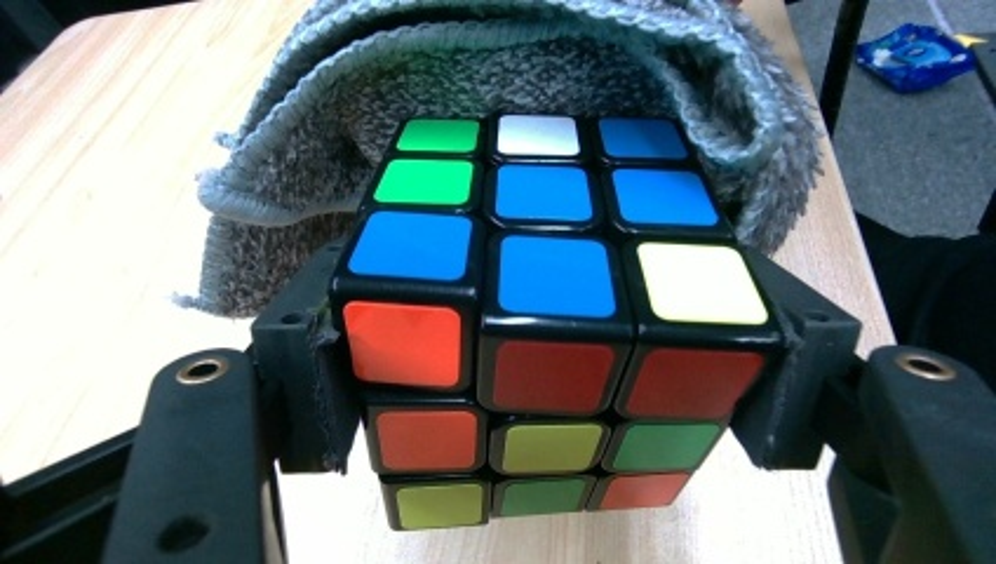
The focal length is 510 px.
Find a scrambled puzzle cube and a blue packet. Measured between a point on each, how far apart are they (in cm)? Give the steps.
Scrambled puzzle cube: at (541, 306), depth ≈ 7.2 cm
Blue packet: at (917, 55), depth ≈ 112.9 cm
Offset across the image ≈ 105.9 cm
Depth offset = 112.9 − 7.2 = 105.7 cm
Straight-line distance = √(offset across the image² + depth offset²) = √(105.9² + 105.7²) = 149.6 cm
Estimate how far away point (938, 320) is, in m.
0.24
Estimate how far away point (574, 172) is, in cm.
9.4
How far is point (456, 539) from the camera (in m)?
0.17
